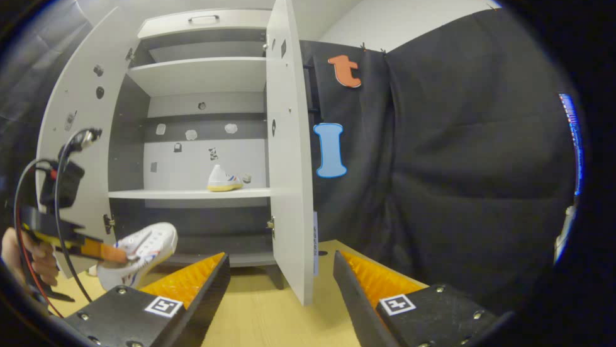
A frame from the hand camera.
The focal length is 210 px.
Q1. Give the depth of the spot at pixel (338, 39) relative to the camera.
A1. Its depth is about 173.4 centimetres.

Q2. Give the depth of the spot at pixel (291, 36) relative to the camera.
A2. Its depth is about 26.5 centimetres.

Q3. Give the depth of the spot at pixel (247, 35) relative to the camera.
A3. Its depth is about 54.4 centimetres.

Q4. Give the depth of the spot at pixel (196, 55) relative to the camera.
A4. Its depth is about 59.0 centimetres.

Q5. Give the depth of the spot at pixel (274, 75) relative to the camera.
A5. Its depth is about 38.9 centimetres.

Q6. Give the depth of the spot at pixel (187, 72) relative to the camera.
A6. Its depth is about 50.3 centimetres.

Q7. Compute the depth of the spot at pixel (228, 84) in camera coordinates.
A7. 65.2 centimetres or so.

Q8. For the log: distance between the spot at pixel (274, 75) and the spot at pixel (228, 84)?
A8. approx 37.3 centimetres

